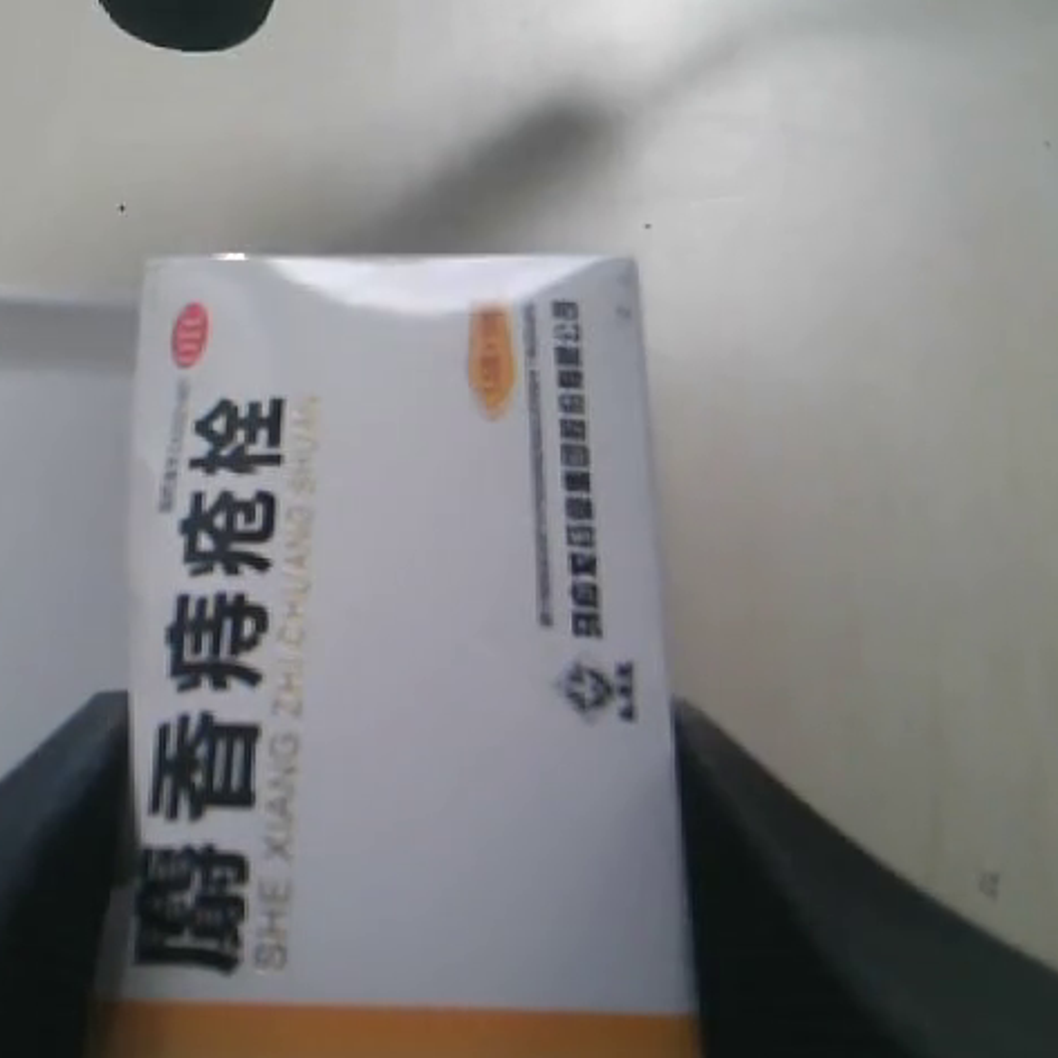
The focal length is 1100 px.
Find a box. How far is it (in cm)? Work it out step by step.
Location: (393, 644)
Edge pixels: (131, 662), (664, 662)
Size in pixels = 664 - 131 = 533 px
True size ≈ 4.9 cm
Depth = focal length · true size / size in pixels = 1100 · 4.9 / 533 = 10.1 cm
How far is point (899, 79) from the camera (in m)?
0.306
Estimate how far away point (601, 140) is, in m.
0.304
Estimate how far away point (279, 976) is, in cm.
6.7
